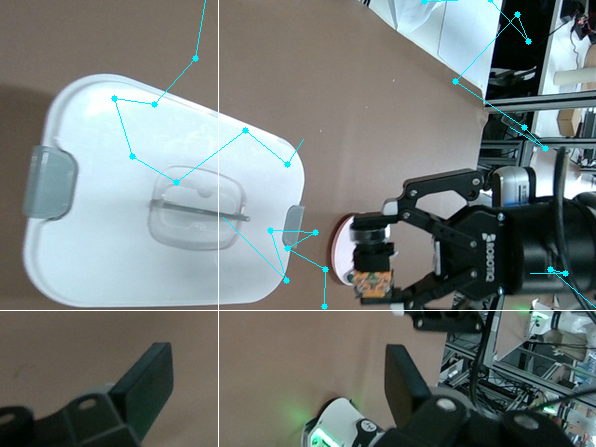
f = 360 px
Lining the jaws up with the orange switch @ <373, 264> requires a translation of 7.7 cm to the right and 1.3 cm up.
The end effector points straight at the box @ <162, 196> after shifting 14.4 cm to the left and 7.6 cm up.
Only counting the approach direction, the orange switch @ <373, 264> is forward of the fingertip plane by 17.2 cm.
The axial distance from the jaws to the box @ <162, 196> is 24.2 cm.
